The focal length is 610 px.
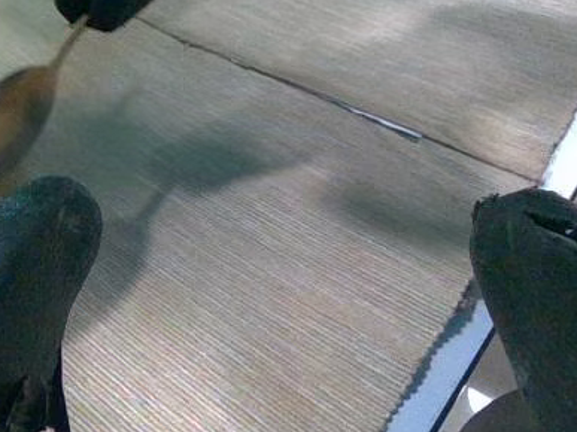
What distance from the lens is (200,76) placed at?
0.280 m

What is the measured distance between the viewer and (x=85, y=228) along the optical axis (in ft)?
0.307

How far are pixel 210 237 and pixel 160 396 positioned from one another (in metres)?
0.060

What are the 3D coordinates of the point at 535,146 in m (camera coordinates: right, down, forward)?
(0.099, -0.028, 0.254)

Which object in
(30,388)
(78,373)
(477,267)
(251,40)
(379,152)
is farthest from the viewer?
(251,40)

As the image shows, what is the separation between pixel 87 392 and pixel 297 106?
0.145 m

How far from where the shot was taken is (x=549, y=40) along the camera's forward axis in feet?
0.970

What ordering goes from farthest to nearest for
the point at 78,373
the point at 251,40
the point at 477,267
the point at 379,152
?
the point at 251,40, the point at 379,152, the point at 78,373, the point at 477,267

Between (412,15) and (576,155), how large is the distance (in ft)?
0.360

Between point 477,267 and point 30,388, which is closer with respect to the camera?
point 30,388

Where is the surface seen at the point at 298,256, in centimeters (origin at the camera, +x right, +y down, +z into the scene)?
(0.3, 1.4, 22.0)

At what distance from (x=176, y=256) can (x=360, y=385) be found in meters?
0.076

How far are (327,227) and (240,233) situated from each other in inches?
1.25

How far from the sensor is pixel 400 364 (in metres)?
0.197

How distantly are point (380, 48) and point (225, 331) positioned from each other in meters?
0.163

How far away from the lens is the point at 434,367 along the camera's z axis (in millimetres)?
196

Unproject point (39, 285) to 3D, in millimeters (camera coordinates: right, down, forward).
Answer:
(-32, 9, 76)

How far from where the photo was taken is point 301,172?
9.61 inches

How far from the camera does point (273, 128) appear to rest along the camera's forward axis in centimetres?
25.9

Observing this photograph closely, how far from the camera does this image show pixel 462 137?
0.841 feet

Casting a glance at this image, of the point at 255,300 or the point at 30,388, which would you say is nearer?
the point at 30,388

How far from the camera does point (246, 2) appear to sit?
319 mm
